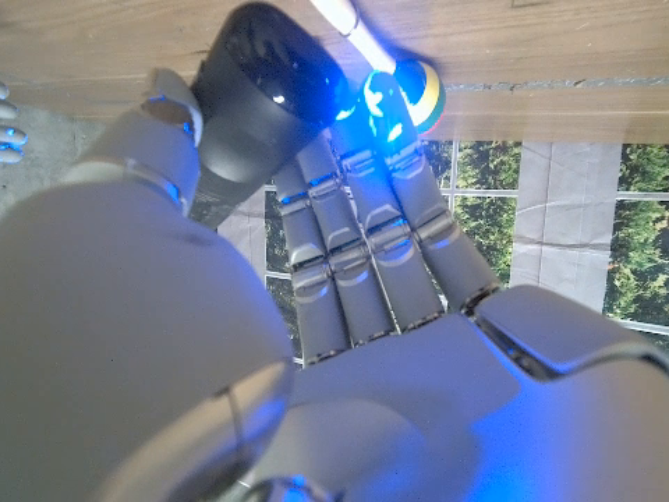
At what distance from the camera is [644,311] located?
0.456 metres

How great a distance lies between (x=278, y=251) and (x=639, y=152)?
0.709 m

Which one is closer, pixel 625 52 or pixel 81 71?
pixel 625 52

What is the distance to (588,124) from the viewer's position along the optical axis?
0.389 m

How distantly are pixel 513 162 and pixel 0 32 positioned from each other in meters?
0.669

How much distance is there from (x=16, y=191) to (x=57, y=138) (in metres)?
0.131

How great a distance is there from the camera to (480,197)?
557 millimetres

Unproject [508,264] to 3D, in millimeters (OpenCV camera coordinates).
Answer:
(321, 22, 543)

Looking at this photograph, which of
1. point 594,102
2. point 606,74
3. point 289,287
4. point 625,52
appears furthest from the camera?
point 289,287

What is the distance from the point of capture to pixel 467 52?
0.830ft

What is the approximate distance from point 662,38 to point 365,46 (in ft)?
0.684

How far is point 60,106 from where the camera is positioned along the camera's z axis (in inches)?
25.76

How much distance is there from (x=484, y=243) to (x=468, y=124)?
0.680ft

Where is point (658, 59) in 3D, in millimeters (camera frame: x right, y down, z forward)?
(255, -139, 223)

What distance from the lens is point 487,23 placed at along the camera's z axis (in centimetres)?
21.2

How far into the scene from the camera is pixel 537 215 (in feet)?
1.697

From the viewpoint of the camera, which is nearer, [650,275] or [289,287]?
[650,275]

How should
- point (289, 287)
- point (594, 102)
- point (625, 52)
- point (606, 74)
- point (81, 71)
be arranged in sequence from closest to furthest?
point (625, 52)
point (606, 74)
point (594, 102)
point (81, 71)
point (289, 287)

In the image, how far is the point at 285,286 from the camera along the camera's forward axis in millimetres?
773

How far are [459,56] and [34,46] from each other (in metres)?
0.440

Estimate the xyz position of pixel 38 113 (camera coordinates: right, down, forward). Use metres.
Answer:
(-0.598, -0.257, 0.713)

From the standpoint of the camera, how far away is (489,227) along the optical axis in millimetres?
554

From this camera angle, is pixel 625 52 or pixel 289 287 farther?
pixel 289 287
